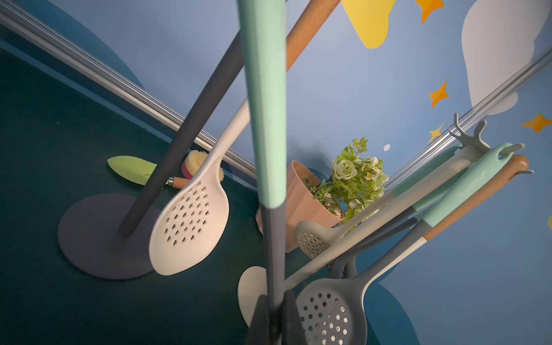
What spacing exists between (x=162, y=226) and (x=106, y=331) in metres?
0.131

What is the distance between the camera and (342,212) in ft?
1.608

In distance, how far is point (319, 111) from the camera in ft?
1.817

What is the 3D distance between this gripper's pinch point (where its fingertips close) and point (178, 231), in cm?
15.6

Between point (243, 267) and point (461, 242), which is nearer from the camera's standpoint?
point (243, 267)

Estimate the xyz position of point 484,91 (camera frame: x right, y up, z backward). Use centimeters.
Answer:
(68.7, 29.1, -62.6)

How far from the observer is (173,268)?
216mm

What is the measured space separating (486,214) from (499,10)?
1.629 ft

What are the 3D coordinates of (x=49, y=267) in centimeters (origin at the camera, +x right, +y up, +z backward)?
(-23.9, -8.0, -20.6)

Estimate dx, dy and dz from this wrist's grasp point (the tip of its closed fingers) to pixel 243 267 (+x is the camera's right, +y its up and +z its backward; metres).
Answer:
(-0.059, -0.103, -0.300)

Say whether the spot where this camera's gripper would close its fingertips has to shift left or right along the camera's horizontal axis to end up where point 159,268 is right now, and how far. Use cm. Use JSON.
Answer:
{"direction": "left", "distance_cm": 11.7}

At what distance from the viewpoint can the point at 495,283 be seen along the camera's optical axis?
49.2 cm

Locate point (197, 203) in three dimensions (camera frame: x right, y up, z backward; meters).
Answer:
(-0.085, -0.017, -0.216)

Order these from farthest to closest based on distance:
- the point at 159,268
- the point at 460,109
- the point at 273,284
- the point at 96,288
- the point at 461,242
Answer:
1. the point at 460,109
2. the point at 461,242
3. the point at 96,288
4. the point at 159,268
5. the point at 273,284

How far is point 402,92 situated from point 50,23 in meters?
0.807

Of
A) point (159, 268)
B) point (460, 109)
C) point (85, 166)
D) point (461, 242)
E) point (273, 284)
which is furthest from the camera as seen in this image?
point (460, 109)

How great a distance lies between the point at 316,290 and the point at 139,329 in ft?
0.711

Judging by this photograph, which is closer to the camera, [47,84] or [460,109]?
[47,84]

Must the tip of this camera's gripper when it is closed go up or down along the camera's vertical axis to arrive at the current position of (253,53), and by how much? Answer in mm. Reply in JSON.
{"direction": "up", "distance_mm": 76}

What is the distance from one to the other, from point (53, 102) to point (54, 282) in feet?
1.002

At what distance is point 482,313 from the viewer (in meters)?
0.489

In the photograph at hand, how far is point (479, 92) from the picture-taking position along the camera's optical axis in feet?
2.050

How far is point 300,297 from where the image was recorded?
0.243 meters

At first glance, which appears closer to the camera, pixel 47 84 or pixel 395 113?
pixel 47 84

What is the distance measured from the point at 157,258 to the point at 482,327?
75.2cm

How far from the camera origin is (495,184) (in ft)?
0.654

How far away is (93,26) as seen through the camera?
35.6 centimetres
